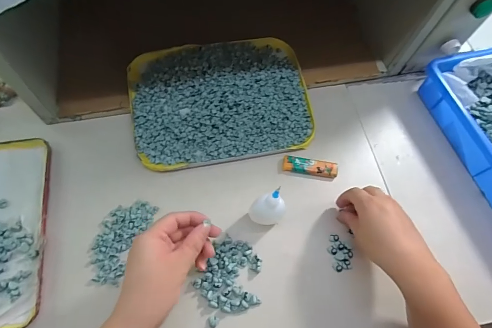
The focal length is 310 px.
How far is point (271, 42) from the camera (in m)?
0.46
